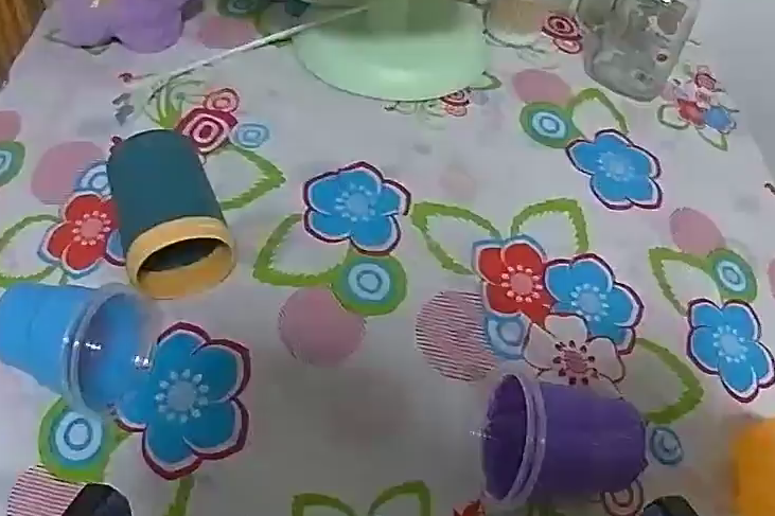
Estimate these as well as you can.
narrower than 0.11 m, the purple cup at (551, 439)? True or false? True.
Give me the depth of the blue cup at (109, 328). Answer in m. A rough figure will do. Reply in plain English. I'd say 0.37 m.
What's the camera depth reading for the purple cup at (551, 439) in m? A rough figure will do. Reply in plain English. Somewhere near 0.30 m.
